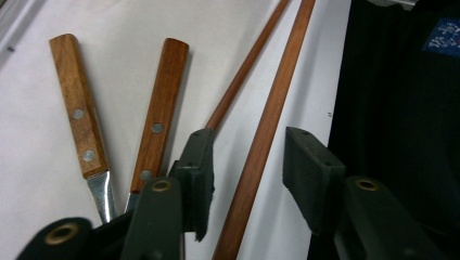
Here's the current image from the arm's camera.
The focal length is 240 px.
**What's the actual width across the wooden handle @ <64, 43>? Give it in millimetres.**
About 15 millimetres.

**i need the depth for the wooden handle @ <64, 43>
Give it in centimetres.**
Estimated at 15.0 centimetres.

